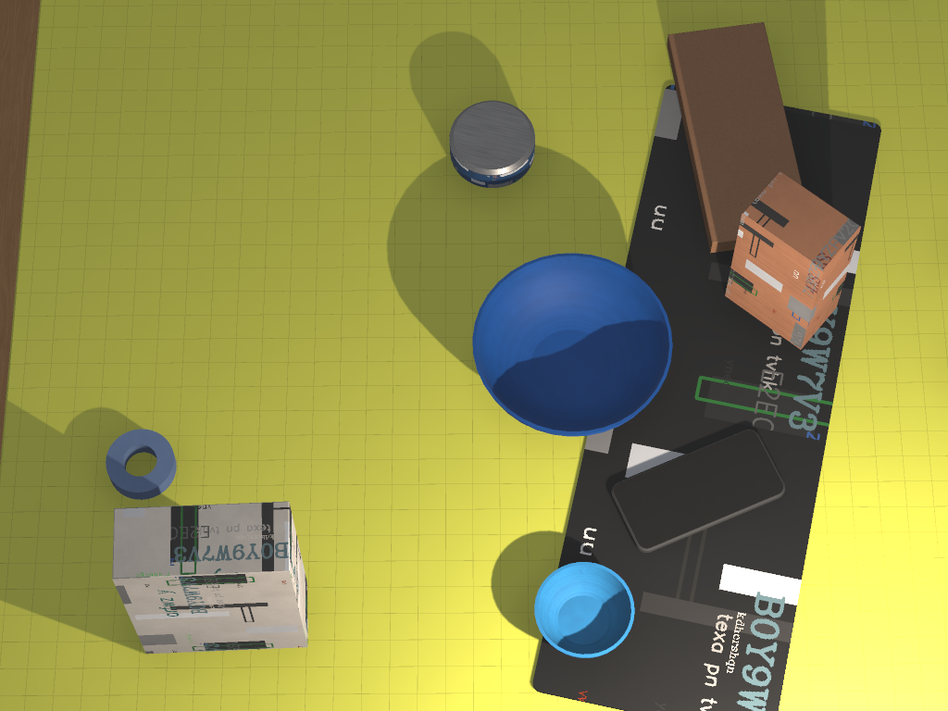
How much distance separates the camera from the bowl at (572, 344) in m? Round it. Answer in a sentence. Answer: The bowl at (572, 344) sits about 2.3 metres away.
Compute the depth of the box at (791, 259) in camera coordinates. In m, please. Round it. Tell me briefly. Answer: Roughly 2.1 metres from the viewpoint.
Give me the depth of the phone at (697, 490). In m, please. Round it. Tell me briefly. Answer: About 2.2 metres from the camera.
